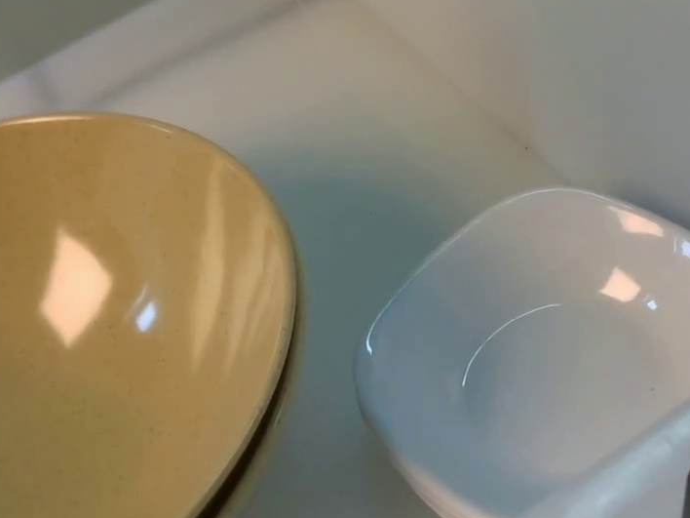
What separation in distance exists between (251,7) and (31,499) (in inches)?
13.06

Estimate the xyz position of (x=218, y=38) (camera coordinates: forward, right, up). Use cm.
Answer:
(53.8, -7.3, 12.9)

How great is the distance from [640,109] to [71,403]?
0.24 m

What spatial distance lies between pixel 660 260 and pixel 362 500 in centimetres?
14.0

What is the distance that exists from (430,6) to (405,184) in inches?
3.37

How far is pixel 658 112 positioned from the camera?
298mm

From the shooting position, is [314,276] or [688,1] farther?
[314,276]

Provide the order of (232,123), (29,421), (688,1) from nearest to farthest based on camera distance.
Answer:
(688,1)
(29,421)
(232,123)

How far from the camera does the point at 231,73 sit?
513 millimetres

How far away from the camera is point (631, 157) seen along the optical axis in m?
0.33

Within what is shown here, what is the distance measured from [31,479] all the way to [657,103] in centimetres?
26.2

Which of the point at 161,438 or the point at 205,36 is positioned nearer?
the point at 161,438

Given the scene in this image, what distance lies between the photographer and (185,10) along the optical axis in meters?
0.57

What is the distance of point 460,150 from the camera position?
16.67 inches

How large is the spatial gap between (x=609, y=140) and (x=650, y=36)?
0.06 meters

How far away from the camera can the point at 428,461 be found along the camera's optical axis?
283mm

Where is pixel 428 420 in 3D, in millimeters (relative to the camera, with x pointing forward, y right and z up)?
(300, 29, -56)

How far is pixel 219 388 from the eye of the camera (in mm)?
307

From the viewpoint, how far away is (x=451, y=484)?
0.903 ft

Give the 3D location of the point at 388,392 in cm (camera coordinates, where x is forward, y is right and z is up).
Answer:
(30.3, 1.5, -4.6)

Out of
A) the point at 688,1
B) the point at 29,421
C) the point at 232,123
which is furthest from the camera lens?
the point at 232,123

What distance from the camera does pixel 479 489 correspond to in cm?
27.7
